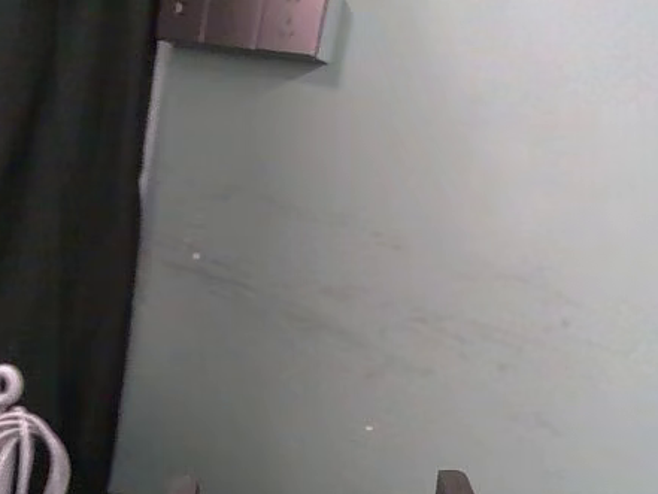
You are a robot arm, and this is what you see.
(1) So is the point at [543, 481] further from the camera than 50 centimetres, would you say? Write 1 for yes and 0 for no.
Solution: 1
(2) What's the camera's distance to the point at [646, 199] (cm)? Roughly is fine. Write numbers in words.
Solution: sixty centimetres
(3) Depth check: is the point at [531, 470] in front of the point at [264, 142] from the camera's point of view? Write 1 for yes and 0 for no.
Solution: 1
